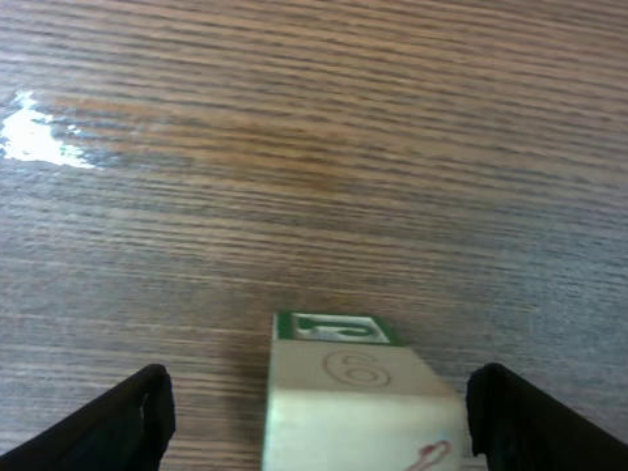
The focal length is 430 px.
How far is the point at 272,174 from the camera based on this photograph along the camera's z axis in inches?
4.69

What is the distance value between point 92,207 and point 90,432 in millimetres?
68

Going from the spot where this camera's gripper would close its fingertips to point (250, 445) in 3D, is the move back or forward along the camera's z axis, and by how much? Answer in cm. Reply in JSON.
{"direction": "forward", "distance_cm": 2.9}

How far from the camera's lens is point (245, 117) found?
0.12 meters

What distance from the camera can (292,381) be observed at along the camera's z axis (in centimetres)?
6.8

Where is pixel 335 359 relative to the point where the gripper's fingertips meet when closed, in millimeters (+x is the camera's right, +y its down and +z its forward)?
(2, -11, -15)

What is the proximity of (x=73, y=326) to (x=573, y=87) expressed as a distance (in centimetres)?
15.9

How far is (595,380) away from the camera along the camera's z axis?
13.0cm

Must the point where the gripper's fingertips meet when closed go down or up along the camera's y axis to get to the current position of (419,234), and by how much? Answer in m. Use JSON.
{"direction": "up", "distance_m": 0.034}

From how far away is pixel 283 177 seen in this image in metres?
0.12

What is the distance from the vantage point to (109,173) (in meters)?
0.12

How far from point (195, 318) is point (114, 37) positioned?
7.9 centimetres

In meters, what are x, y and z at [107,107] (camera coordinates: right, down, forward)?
(-0.055, -0.034, 0.115)

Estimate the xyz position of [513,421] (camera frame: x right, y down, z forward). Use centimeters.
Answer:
(3.7, 3.5, 7.8)

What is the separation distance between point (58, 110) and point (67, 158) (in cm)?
1.3

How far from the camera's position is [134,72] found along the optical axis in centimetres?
11.5

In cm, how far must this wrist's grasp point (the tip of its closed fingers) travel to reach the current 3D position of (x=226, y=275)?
4.3

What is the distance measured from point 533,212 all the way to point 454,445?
3.30 inches

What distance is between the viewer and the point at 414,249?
123 mm

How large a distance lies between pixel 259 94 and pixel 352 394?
0.09 m

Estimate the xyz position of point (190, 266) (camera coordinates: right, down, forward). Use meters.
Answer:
(-0.034, 0.009, 0.119)

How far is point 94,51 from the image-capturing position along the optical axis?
0.11m
